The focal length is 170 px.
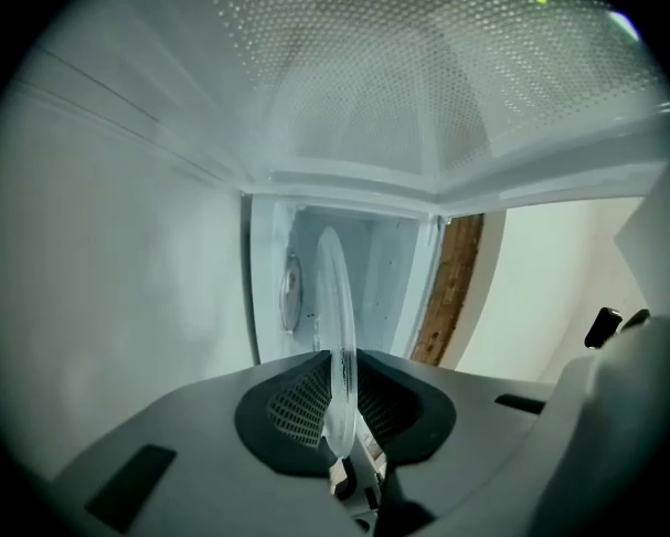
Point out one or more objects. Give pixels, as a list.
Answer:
- plate (336, 317)

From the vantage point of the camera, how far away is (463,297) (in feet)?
1.81

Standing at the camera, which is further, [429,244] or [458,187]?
[429,244]

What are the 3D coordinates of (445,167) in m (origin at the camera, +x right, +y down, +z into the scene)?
(0.075, -0.069, 0.091)

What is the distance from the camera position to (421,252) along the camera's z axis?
0.20 m

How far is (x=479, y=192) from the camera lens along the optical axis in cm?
10.1

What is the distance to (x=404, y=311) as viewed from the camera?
0.22 m

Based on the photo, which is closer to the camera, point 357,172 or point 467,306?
point 357,172

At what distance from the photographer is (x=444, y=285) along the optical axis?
1.972ft

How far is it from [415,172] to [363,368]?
0.468ft

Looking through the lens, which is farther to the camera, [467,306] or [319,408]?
[467,306]

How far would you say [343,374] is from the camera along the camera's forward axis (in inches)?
3.93

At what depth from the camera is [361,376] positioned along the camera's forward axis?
9.5 cm

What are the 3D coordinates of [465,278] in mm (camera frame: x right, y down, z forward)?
(509, 43, 556)

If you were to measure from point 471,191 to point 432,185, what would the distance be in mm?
33

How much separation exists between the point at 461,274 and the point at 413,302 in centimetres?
54.7

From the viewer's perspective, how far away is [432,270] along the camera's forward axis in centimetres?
19.8

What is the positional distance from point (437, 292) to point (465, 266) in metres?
0.15
